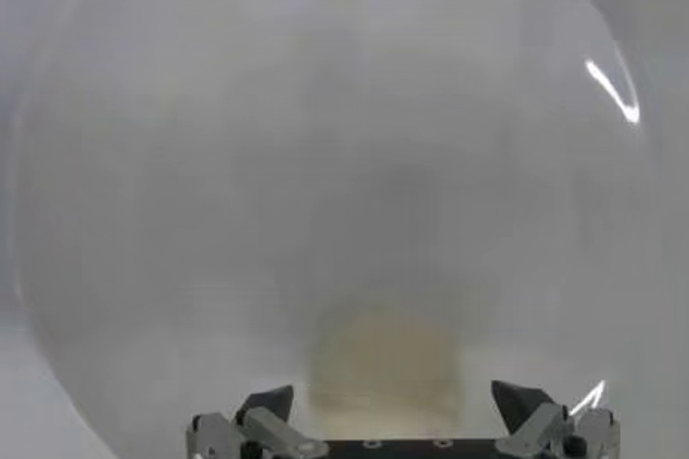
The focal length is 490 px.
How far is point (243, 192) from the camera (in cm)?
23.0
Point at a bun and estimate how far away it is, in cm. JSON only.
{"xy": [385, 356], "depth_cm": 25.6}
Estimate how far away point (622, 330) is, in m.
0.295
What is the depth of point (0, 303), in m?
0.211
